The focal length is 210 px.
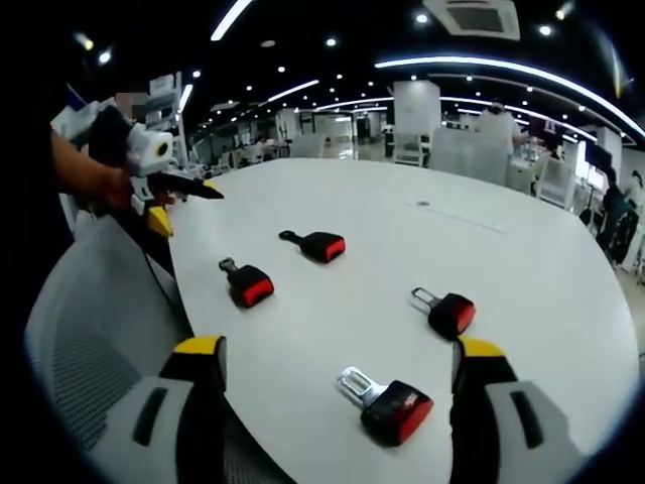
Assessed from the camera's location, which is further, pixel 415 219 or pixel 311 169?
pixel 311 169

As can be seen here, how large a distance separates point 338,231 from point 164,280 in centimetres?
36.9

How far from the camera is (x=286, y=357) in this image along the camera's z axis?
202 mm

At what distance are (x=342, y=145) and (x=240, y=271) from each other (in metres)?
6.069

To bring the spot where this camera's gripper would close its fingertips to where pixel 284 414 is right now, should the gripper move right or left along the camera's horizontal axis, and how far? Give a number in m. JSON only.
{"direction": "left", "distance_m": 0.044}

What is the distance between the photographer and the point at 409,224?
45.1 centimetres

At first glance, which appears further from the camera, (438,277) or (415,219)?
(415,219)

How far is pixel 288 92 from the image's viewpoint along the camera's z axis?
15.477ft

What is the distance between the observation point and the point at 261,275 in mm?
282

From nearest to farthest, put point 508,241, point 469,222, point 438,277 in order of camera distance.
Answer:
point 438,277, point 508,241, point 469,222

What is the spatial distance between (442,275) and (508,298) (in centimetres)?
11.8

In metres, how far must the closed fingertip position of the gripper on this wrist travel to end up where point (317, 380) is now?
0.087

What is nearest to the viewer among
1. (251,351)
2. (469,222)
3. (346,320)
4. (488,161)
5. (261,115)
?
(251,351)

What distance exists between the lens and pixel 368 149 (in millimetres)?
5400

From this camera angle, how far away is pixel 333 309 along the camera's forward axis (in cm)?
26.0

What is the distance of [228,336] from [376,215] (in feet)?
1.347

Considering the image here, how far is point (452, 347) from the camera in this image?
0.614 ft

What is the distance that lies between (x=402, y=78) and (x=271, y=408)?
5.932 m

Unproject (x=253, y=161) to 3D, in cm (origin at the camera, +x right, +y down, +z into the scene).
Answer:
(-191.6, -214.7, 482.7)

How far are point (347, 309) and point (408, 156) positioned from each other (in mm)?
2991

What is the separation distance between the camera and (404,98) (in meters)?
3.849

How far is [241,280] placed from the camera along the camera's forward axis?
0.895 ft

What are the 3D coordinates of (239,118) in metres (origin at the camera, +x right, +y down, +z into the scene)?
(-2.686, -3.832, 5.096)

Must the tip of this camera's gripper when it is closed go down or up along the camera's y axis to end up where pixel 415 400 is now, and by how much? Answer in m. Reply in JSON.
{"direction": "down", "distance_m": 0.057}

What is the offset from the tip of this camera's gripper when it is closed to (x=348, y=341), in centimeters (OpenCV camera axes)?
(1.6, 4.1, 9.1)

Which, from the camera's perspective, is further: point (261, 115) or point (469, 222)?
point (261, 115)

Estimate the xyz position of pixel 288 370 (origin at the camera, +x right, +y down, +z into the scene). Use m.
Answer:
(-0.041, 0.126, 0.188)
